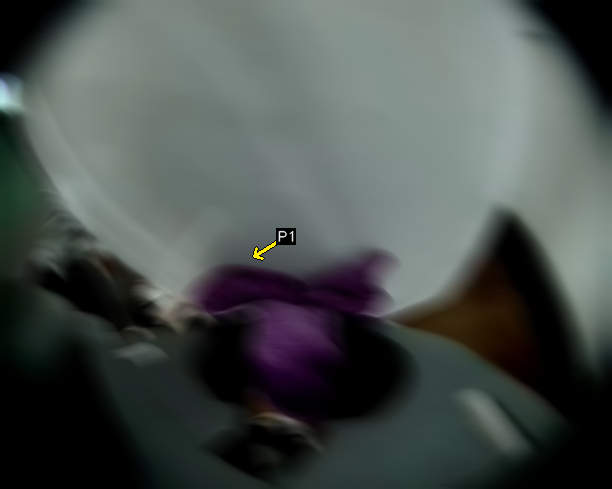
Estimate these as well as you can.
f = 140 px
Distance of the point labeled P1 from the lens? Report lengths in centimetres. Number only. 12.1
